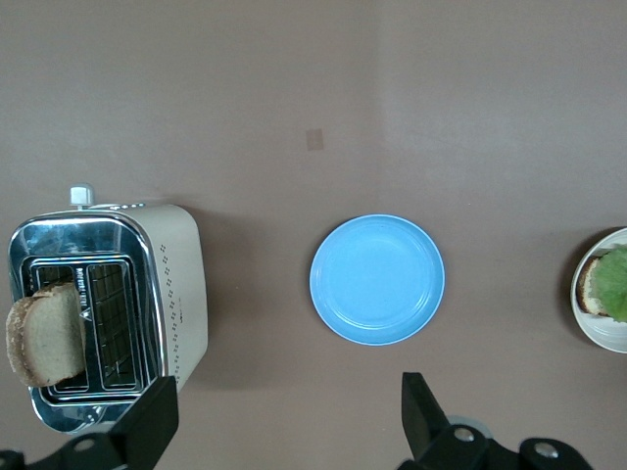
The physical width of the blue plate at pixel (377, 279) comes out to 20 cm.
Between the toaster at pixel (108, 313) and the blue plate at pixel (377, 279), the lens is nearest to the toaster.
